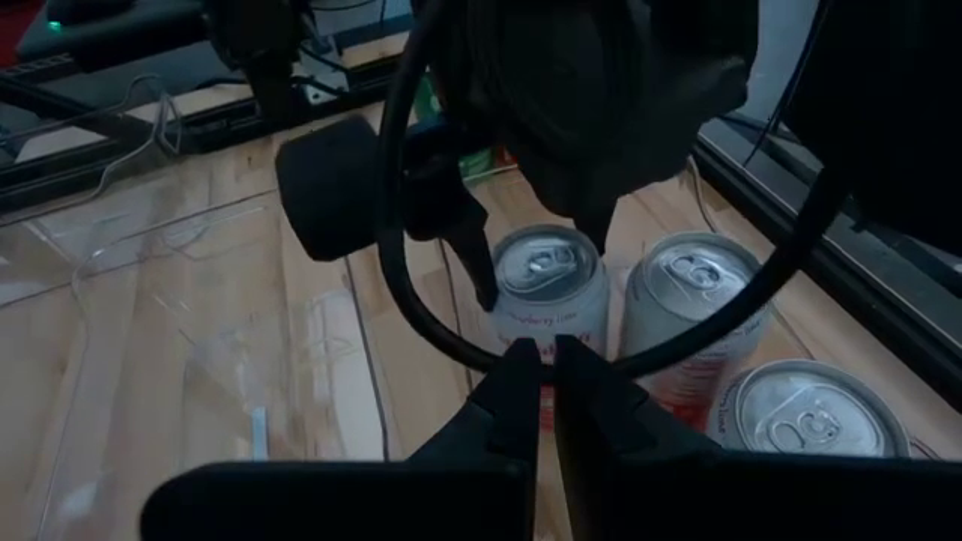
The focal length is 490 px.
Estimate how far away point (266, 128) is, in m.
0.597
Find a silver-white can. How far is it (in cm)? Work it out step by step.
Pixel: (549, 268)
Opposite edges: (499, 293), (608, 293)
Span in pixels = 608 - 499 = 109 px
True span ~ 5.1 cm
Depth = focal length * true span / span in pixels = 490 * 5.1 / 109 = 22.9 cm
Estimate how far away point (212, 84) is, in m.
0.710
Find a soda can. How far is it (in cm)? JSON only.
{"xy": [797, 408], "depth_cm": 18.2}
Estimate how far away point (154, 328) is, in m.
0.414
